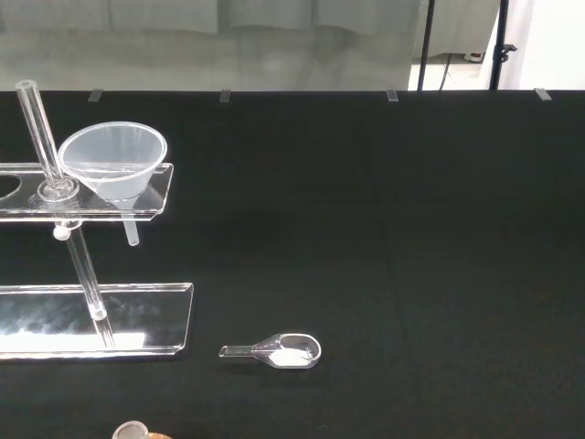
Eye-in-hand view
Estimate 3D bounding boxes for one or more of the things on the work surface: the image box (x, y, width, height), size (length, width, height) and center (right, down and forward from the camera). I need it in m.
- clear glass flask: [218, 334, 104, 35]; [0.106, 0.029, 0.020]; [-0.023, 0.139, 0.591] m

